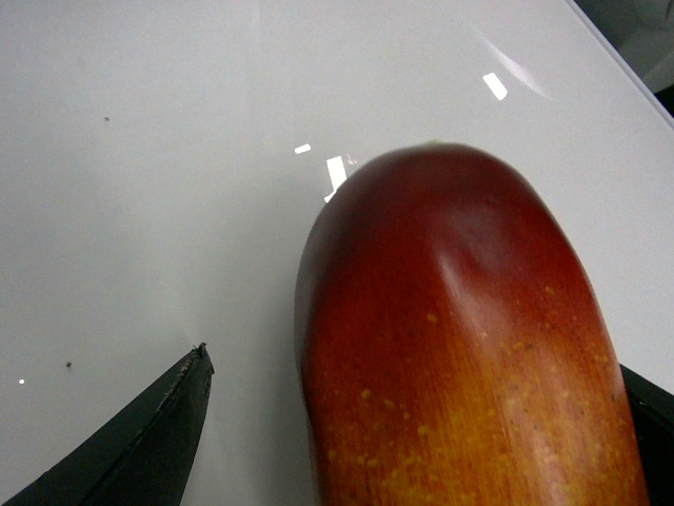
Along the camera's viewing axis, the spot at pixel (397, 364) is 2.5 inches out.
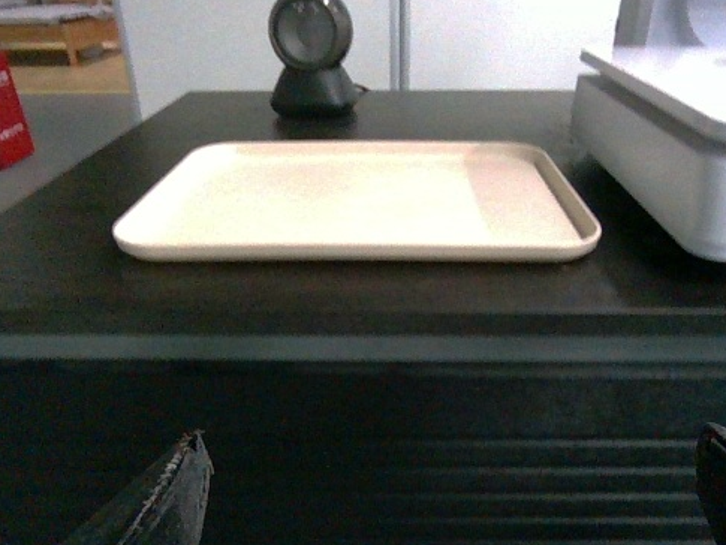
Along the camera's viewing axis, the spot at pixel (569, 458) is 13.7 inches out.
